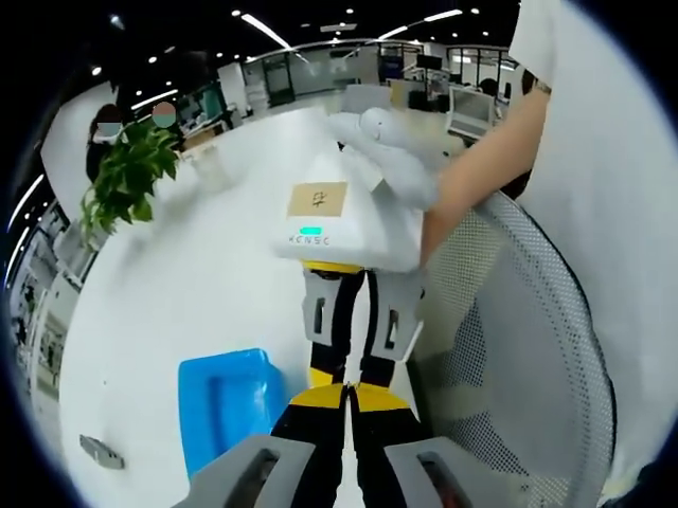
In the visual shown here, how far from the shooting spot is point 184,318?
0.28m

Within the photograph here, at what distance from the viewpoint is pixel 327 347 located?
6.02 inches

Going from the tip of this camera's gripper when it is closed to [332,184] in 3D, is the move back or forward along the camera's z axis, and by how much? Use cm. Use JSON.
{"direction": "back", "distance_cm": 3.6}

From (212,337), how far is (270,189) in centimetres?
35.7

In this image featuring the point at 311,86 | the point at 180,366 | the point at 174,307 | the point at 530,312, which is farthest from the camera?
the point at 311,86

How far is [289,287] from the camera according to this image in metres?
0.30

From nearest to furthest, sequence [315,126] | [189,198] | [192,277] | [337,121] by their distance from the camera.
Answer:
[337,121], [192,277], [189,198], [315,126]

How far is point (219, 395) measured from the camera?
21.0cm

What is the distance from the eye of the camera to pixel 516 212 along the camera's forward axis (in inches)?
6.12

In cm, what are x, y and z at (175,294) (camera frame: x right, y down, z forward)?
(-32.1, 3.4, 31.3)

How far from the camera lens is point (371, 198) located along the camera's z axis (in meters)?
0.08

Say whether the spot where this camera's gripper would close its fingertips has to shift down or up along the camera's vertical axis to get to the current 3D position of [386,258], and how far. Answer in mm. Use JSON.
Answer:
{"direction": "up", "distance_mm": 65}

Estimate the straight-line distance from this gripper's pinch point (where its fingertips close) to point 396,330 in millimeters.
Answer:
41

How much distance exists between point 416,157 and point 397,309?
0.09 m

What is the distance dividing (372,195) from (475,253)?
0.18 m

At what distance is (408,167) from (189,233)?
1.765 feet

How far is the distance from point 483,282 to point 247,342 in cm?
28.8

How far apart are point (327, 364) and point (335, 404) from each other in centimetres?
7.0

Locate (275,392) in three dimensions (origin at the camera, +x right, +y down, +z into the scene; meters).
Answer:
(-0.076, 0.117, 0.195)

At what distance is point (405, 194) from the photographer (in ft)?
0.23

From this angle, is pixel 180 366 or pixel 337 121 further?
pixel 180 366

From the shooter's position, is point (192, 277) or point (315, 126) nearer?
point (192, 277)

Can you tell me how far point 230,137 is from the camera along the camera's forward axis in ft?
3.16

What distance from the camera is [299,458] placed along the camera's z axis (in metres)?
0.04

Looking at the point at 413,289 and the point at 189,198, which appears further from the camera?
the point at 189,198

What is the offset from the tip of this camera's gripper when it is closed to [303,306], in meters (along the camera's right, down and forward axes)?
(-0.039, -0.036, 0.044)

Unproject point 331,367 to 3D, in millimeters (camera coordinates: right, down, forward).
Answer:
(-15, 66, 151)
